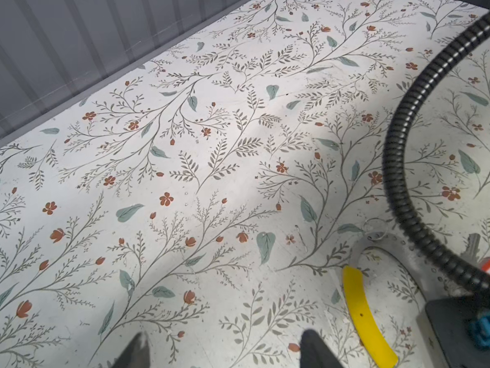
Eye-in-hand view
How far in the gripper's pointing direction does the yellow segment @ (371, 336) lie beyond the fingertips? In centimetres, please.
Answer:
Approximately 9 cm.
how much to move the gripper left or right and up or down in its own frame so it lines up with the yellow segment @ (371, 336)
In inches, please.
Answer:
Right by 5 in, then down by 5 in.
